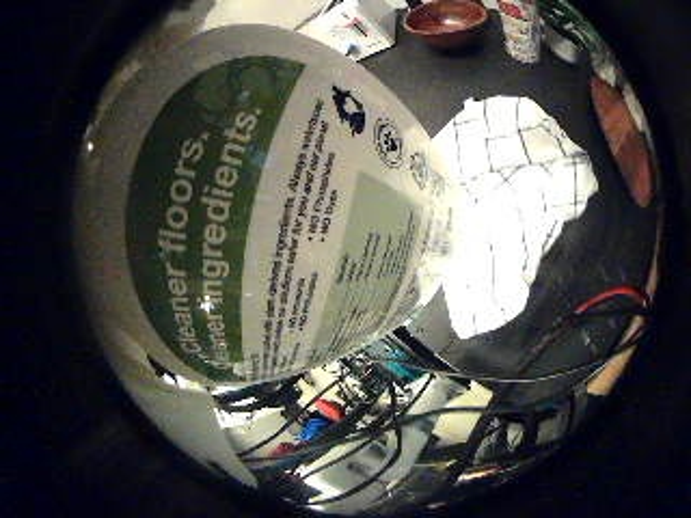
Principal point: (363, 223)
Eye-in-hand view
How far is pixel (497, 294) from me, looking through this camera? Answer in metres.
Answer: 0.176 m
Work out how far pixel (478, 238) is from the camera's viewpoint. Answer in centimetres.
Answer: 21.0 cm
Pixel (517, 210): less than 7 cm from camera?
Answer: No
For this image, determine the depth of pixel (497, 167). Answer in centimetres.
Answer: 18.1 cm
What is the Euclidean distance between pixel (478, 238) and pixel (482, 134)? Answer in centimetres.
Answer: 15.7 cm
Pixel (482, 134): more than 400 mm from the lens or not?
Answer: No
